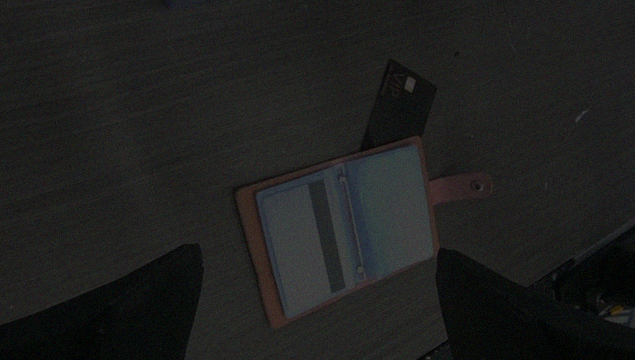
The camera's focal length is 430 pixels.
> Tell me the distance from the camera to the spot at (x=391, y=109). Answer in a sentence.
Seen from the camera, the spot at (x=391, y=109) lies at a depth of 33.9 cm.
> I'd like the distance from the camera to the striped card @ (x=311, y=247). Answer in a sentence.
From where the picture was taken, the striped card @ (x=311, y=247) is about 30.8 cm away.
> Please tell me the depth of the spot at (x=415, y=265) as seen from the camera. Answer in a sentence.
The spot at (x=415, y=265) is at a depth of 35.5 cm.
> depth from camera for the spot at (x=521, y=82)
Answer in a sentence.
The camera's distance to the spot at (x=521, y=82) comes out to 40.7 cm.
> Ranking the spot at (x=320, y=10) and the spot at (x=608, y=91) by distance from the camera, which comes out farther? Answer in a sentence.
From the camera's viewpoint, the farther of the spot at (x=320, y=10) and the spot at (x=608, y=91) is the spot at (x=608, y=91).
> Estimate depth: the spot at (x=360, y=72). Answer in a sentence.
Looking through the camera, the spot at (x=360, y=72) is about 32.3 cm away.
